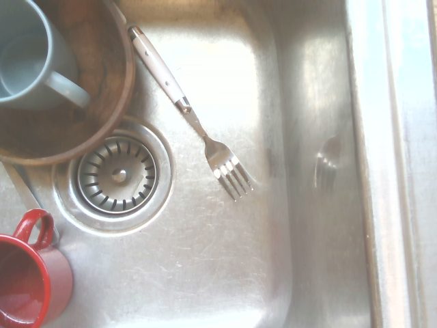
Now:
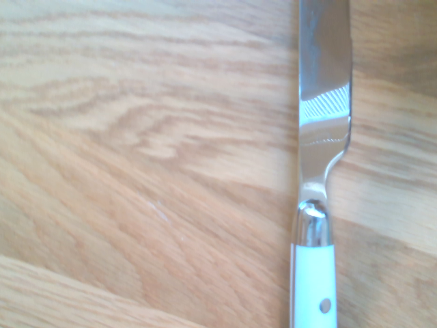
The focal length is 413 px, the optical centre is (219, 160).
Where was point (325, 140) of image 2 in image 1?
out of view
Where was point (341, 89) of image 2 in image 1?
out of view
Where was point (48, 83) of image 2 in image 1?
out of view
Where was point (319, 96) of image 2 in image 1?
out of view
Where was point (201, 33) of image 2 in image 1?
out of view
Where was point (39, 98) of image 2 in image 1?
out of view
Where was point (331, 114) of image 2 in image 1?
out of view
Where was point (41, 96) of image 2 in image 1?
out of view
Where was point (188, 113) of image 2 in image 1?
out of view
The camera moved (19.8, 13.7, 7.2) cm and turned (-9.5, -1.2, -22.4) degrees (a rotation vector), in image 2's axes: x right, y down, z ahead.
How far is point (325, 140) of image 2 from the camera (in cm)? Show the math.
Same point in image 1: out of view, so can't triangulate
Estimated depth ≈ 15.0 cm
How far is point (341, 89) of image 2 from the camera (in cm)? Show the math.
Same point in image 1: out of view, so can't triangulate
Estimated depth ≈ 14.9 cm
